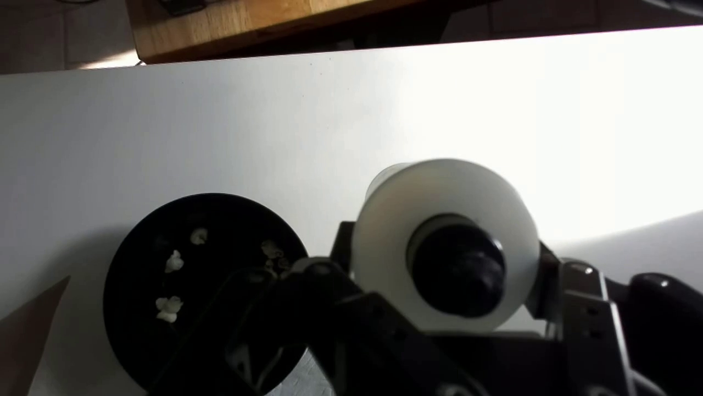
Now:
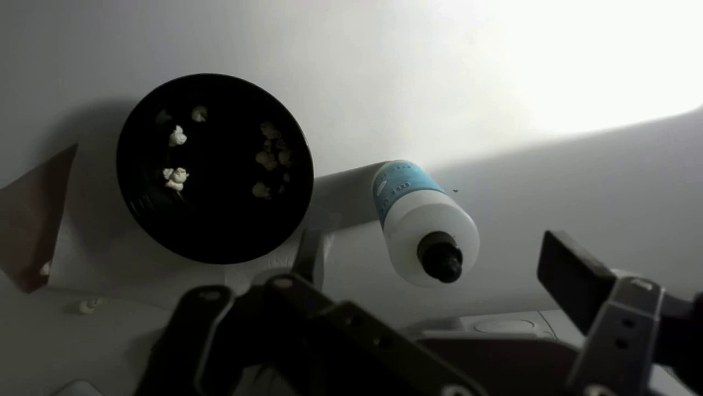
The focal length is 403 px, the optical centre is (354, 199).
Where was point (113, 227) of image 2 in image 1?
[95, 371]
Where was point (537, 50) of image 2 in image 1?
[543, 152]
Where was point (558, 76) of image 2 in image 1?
[571, 176]
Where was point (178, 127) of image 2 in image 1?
[175, 252]
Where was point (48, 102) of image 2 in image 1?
[47, 234]
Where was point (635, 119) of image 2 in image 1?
[666, 214]
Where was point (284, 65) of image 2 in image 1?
[287, 183]
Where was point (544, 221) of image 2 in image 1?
hidden
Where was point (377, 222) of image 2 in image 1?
hidden
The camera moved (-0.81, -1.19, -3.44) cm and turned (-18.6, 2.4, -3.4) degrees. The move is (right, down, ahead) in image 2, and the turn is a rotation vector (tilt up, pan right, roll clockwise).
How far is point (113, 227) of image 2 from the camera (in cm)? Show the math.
Same point in image 1: (95, 371)
Lens distortion: small
With the camera's turn undone = (95, 371) rotated by (18.6, -2.4, 3.4) degrees = (85, 218)
Parallax in x = 85 − 113 = -28 px
Pixels from centre = 85 − 354 = -269 px
Depth = (focal length × move right − pixels from centre × move ahead) ÷ parallax = (403 × (-0.81) − (-269) × (-3.44)) ÷ (-28) = (-326.43 − 925.36) ÷ (-28) = -1251.79 ÷ (-28) = 44.7 cm
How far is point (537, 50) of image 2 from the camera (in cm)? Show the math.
Same point in image 1: (543, 152)
Lens distortion: small
With the camera's turn undone = (543, 152) rotated by (18.6, -2.4, 3.4) degrees = (546, 24)
Parallax in y = 24 − 50 = -26 px
Pixels from centre = 24 − 199 = -175 px
Depth = (focal length × move down − pixels from centre × move ahead) ÷ parallax = (403 × (-1.19) − (-175) × (-3.44)) ÷ (-26) = (-479.57 − 602) ÷ (-26) = -1081.57 ÷ (-26) = 41.6 cm
